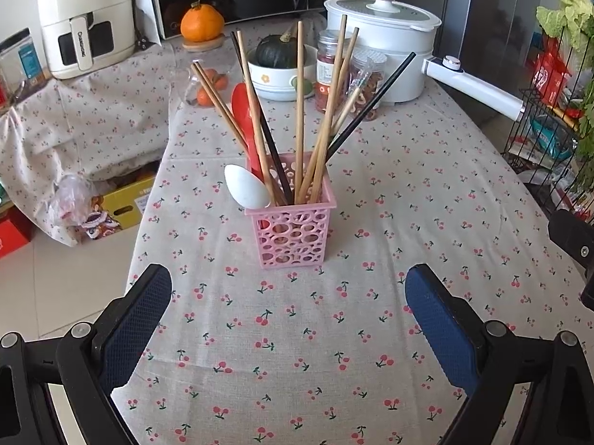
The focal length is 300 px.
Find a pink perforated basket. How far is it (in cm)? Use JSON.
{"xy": [294, 228], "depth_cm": 27.2}
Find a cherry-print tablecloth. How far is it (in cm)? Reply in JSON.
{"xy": [347, 341], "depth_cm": 25.5}
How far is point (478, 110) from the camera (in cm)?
96.0
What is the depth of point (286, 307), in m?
0.284
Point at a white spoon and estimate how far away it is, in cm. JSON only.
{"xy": [246, 187], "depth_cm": 21.6}
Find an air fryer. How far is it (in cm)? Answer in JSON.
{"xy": [83, 9], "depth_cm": 42.7}
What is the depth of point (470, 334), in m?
0.058
